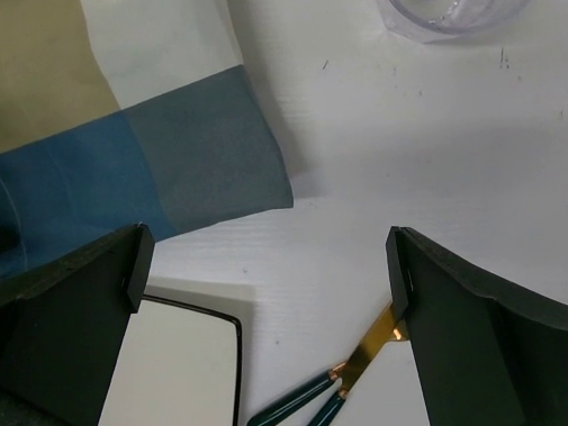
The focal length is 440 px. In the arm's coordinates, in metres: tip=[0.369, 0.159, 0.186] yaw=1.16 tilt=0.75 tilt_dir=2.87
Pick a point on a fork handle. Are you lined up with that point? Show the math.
Fork handle: at (298, 397)
Going straight down, the gripper lands at: (309, 176)
Error right in the image ≈ -0.008 m
Error up in the image ≈ -0.170 m
Image right, in the arm's axes = (cos(yaw), sin(yaw)) = (cos(1.16), sin(1.16)) = (0.399, 0.917)
Image up, in the arm's axes = (-sin(yaw), cos(yaw)) = (-0.917, 0.399)
Move = error right × image right + error up × image up = -0.008 × (0.399, 0.917) + (-0.170) × (-0.917, 0.399) = (0.153, -0.075) m
Goal = tip + move = (0.369, 0.159) + (0.153, -0.075) = (0.522, 0.084) m
Length of the move = √(0.153² + (-0.075)²) = 0.170 m
Lined up (within 0.02 m)? 0.170 ≥ 0.02, so no
